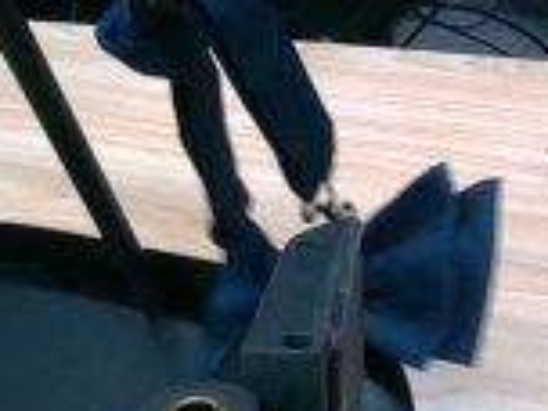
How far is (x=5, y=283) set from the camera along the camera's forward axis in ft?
1.30

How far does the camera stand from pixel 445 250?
195mm

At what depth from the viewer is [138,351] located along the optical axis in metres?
0.34

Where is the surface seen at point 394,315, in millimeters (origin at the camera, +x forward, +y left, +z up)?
(204, -32, -29)

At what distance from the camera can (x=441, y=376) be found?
0.29 meters

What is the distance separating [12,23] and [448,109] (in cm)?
23.7

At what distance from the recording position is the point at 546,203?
1.138 ft

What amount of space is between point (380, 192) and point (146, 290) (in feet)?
0.40

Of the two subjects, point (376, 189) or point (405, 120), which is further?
point (405, 120)

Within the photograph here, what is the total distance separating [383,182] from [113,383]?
0.519 ft

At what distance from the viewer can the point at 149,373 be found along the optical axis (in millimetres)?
326

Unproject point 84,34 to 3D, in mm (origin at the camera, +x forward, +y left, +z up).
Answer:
(607, 132, 123)

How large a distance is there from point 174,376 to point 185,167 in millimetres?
149

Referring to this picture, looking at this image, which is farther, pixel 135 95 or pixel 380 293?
pixel 135 95

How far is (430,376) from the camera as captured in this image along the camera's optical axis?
11.39 inches

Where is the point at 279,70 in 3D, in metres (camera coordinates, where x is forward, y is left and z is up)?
(0.177, -0.002, 0.030)

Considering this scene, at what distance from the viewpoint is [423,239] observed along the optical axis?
201mm

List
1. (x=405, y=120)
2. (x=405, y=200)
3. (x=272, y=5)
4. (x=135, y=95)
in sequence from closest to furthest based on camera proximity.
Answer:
(x=272, y=5), (x=405, y=200), (x=405, y=120), (x=135, y=95)

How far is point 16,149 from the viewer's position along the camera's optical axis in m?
0.50

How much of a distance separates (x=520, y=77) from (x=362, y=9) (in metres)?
1.31

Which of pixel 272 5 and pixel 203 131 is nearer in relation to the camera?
pixel 272 5

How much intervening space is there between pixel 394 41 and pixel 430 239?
163.1 centimetres

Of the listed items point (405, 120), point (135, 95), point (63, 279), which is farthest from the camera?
point (135, 95)
